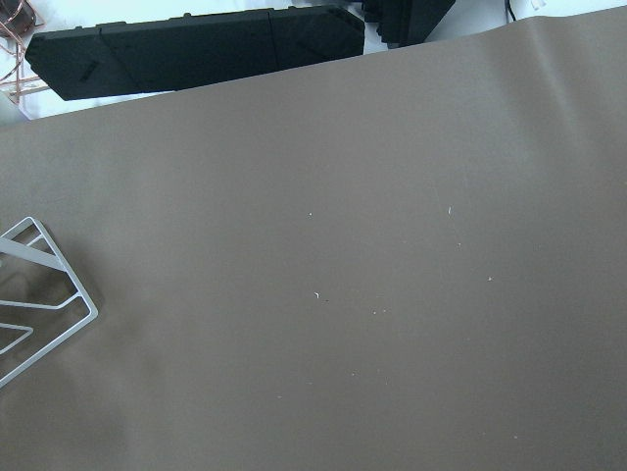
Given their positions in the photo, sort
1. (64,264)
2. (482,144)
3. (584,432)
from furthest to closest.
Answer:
1. (482,144)
2. (64,264)
3. (584,432)

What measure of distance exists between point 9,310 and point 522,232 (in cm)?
53.7

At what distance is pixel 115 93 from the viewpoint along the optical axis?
0.588 meters

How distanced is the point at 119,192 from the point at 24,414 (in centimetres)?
24.0

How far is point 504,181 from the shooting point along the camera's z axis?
0.487 m

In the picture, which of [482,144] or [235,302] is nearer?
[235,302]

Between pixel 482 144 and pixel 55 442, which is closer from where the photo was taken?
pixel 55 442

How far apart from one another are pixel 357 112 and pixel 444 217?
6.00 inches

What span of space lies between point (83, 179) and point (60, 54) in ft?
0.478

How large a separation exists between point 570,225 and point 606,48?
0.731ft

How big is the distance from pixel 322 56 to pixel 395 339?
1.124 feet

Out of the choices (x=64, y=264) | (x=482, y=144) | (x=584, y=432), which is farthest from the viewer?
(x=482, y=144)

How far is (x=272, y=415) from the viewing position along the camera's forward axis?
0.438 meters

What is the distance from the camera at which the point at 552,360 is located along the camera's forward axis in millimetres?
441

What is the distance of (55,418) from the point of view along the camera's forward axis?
1.455ft

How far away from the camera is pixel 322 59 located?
0.558 metres

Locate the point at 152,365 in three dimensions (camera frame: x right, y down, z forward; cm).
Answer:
(-16.0, 12.6, 45.3)

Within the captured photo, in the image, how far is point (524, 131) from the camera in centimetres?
50.1

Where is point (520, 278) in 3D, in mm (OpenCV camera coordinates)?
(209, 40, 462)

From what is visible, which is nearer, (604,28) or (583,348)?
(583,348)

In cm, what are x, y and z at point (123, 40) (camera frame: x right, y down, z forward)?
(-20.9, -21.7, 50.0)

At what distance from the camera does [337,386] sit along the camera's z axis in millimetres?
442

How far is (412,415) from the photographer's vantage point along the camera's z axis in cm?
43.3
